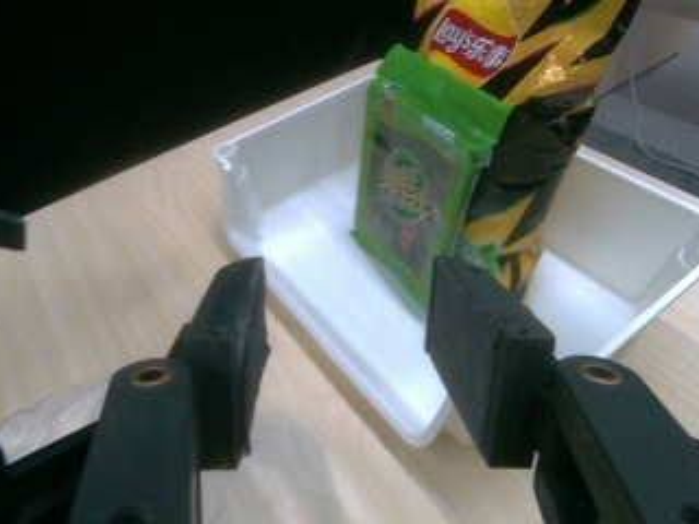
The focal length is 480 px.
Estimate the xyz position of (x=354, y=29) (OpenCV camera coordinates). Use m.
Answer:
(0.013, -0.677, 1.386)

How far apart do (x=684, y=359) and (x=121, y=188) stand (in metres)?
0.49

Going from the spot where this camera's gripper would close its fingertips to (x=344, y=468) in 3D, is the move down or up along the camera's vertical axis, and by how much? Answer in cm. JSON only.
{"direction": "down", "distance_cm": 11.5}

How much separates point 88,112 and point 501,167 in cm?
105.2

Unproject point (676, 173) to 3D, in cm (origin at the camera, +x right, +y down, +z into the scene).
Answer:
(92.5, -25.2, 143.9)

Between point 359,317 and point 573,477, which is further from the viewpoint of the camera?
point 359,317

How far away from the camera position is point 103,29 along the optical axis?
97.3 centimetres

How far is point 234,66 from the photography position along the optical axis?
3.944 ft

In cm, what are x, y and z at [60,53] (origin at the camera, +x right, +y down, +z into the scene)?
(-60.5, -43.7, 93.6)

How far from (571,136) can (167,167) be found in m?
0.38

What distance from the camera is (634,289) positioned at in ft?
1.13

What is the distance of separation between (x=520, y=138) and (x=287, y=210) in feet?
0.73

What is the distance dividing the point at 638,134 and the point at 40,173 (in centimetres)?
170.5

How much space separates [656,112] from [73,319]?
1.84m

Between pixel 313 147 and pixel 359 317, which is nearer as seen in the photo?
pixel 359 317

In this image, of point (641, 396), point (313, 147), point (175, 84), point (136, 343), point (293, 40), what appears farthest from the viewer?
point (293, 40)

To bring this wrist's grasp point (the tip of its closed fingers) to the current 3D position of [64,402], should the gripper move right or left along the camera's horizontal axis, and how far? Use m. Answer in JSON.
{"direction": "left", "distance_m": 0.136}

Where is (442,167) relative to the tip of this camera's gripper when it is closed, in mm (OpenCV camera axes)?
(56, -63, 173)

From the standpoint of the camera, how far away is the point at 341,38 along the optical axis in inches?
54.06

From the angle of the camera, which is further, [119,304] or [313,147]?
[313,147]

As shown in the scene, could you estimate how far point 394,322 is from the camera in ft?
1.14

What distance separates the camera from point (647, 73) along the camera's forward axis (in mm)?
1795

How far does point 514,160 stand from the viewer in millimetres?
276

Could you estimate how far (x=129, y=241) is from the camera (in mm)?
415

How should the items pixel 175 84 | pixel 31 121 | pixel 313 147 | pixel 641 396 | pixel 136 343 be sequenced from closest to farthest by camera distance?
pixel 641 396 → pixel 136 343 → pixel 313 147 → pixel 31 121 → pixel 175 84

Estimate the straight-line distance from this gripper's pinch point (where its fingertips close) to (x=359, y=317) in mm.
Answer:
239

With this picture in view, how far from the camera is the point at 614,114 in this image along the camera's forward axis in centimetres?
163.7
